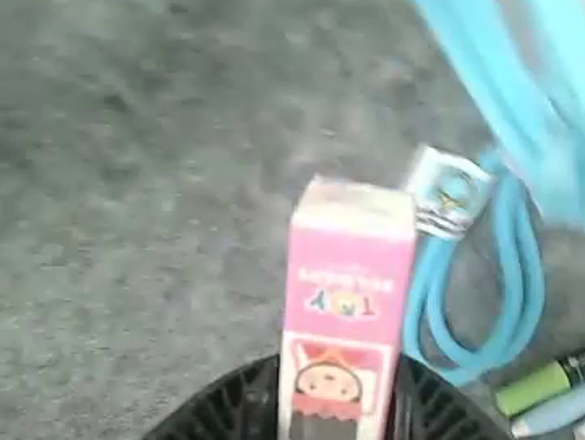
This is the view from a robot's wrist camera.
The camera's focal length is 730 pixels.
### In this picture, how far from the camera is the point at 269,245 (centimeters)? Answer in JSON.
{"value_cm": 24.5}

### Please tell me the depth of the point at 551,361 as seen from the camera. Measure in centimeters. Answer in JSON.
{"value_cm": 25.1}

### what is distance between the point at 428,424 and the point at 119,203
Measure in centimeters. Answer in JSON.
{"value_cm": 15.9}

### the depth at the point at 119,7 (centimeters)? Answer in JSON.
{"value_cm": 24.1}

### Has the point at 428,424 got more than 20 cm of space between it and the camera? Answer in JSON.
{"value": false}

